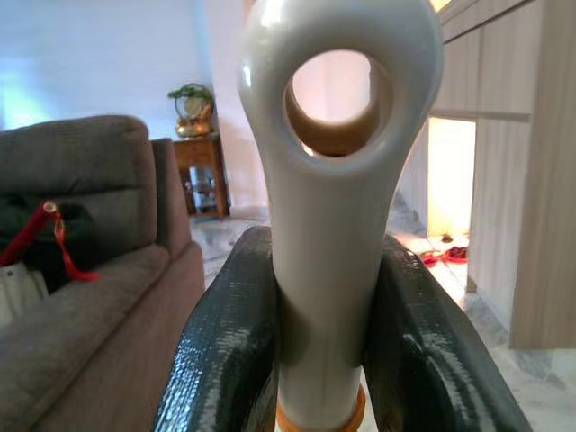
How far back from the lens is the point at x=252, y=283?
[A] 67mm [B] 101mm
A
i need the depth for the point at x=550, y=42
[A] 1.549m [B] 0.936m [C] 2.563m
B
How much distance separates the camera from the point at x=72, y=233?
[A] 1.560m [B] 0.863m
B
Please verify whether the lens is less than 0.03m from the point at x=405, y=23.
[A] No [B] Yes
A
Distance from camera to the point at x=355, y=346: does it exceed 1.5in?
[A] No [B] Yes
B
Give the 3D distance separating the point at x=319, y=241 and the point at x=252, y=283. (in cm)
1.5cm
